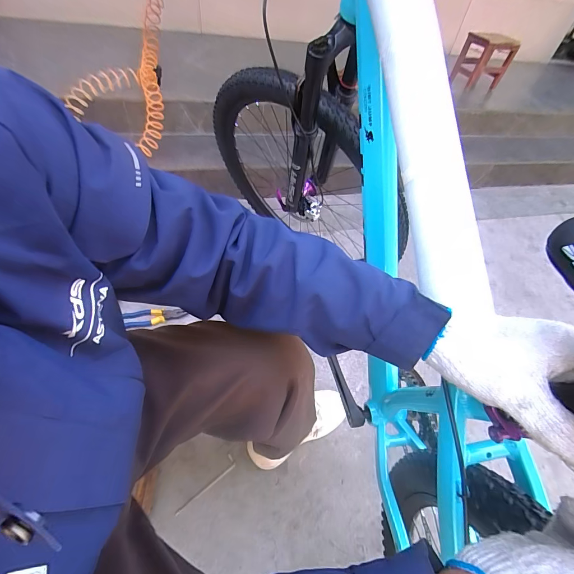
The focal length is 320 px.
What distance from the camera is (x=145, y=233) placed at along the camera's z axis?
0.27 metres

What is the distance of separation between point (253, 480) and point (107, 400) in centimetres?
65.2

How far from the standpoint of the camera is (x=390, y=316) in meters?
0.29

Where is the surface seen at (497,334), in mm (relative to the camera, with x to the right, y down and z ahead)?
(164, 37, 251)

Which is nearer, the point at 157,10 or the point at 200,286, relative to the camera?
the point at 200,286

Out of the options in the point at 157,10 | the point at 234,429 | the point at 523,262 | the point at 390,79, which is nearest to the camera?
the point at 390,79

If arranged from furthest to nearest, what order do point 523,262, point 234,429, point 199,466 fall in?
point 523,262
point 199,466
point 234,429

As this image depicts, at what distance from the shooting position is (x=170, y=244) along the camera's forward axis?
0.28 meters

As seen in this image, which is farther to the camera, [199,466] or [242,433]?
[199,466]

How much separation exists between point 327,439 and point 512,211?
4.536ft

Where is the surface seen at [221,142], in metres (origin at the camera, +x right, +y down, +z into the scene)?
(-0.216, -0.476, 1.056)

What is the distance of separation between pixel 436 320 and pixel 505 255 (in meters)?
1.51

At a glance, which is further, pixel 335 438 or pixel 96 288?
pixel 335 438

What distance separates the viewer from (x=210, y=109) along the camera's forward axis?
1436mm

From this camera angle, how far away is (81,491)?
212mm

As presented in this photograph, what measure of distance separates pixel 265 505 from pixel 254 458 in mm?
113

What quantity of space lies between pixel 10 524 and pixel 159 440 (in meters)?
0.35

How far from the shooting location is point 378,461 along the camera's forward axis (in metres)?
0.57

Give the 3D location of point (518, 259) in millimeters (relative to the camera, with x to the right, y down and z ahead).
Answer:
(1003, -120, 1394)

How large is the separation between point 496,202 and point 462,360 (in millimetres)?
1620

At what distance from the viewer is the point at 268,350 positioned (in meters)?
0.40

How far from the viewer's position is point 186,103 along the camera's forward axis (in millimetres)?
1409

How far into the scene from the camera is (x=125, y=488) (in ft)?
0.82
